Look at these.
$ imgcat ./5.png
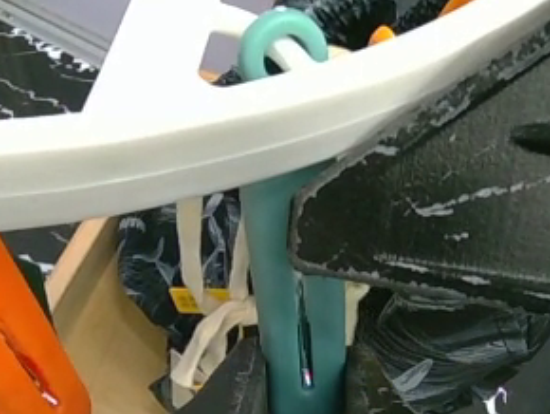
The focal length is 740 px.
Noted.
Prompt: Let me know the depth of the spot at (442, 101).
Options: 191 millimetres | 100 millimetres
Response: 100 millimetres

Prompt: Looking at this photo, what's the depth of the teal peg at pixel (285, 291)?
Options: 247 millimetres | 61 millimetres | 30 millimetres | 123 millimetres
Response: 123 millimetres

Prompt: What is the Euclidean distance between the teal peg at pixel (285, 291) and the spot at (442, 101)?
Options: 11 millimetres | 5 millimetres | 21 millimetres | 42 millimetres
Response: 42 millimetres

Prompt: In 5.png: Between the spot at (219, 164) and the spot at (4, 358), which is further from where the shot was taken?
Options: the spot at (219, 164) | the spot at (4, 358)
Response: the spot at (4, 358)

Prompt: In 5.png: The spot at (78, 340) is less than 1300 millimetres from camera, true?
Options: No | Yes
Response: Yes

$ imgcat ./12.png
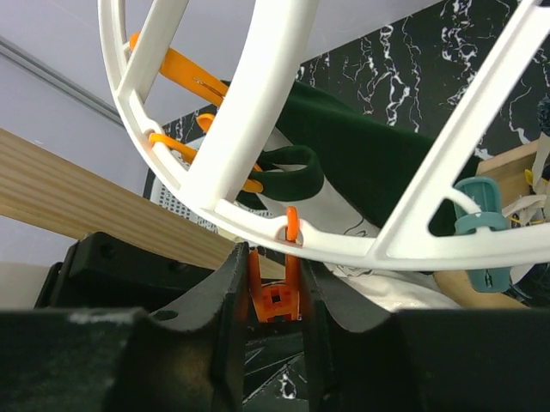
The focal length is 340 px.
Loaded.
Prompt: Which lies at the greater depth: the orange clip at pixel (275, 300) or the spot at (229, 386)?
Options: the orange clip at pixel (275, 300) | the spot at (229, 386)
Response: the orange clip at pixel (275, 300)

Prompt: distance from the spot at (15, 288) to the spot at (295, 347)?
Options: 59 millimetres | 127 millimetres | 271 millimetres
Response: 127 millimetres

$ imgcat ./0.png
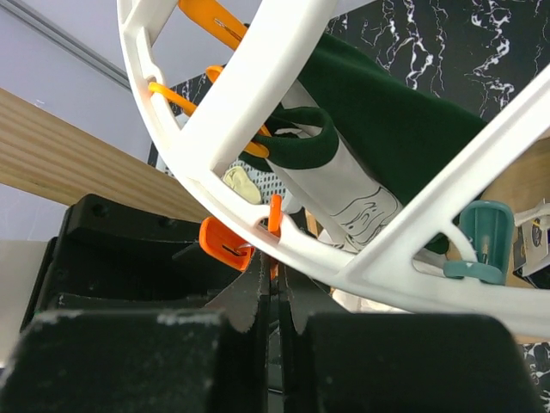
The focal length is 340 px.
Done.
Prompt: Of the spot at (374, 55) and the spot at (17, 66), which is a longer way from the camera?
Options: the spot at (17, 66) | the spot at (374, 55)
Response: the spot at (17, 66)

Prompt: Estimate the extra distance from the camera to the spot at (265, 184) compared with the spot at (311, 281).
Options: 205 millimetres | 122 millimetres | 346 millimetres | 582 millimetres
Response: 582 millimetres

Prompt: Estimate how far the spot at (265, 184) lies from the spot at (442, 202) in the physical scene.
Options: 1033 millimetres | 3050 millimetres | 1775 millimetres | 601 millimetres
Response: 601 millimetres

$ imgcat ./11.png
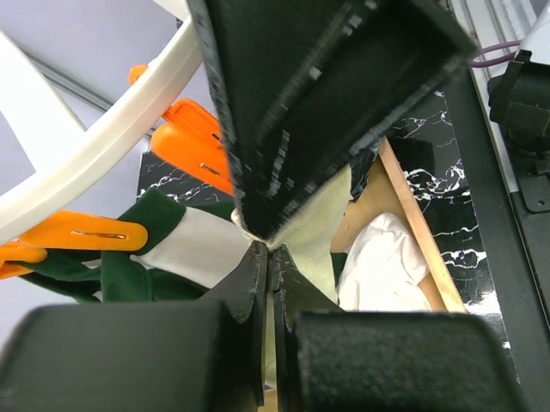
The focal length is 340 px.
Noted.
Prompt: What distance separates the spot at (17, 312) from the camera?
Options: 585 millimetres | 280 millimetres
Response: 585 millimetres

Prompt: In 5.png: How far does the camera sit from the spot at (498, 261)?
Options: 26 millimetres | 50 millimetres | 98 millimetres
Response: 98 millimetres

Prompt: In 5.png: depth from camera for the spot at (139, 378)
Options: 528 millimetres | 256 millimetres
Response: 528 millimetres

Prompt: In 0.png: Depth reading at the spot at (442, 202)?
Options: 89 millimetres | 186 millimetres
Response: 89 millimetres

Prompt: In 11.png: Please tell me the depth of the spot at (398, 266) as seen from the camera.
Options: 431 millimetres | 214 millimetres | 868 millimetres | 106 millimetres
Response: 431 millimetres

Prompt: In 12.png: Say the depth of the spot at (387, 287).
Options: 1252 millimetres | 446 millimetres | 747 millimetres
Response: 446 millimetres

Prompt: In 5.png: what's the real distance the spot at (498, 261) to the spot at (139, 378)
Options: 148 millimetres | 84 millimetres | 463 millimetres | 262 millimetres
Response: 463 millimetres

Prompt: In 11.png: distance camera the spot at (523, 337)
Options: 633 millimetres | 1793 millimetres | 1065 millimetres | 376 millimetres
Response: 376 millimetres

